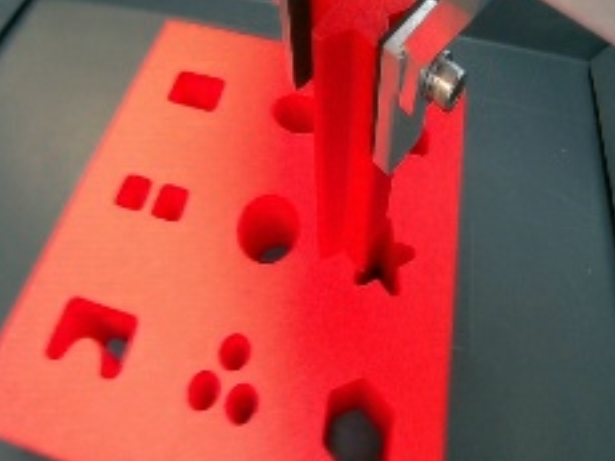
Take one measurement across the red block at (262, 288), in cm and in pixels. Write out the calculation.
Real size ≈ 23.0 cm
Edges: (62, 217), (448, 355)
Size in the image = sqrt((448 - 62)^2 + (355 - 217)^2) = 410 px
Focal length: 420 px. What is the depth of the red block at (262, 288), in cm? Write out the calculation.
Depth = focal length * real size / size in the image = 420 * 23.0 / 410 = 23.6 cm
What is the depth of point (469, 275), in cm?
28.8
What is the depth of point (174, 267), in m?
0.234
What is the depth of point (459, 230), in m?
0.303
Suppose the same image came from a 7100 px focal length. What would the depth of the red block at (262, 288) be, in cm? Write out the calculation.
Depth = focal length * real size / size in the image = 7100 * 23.0 / 410 = 398.3 cm
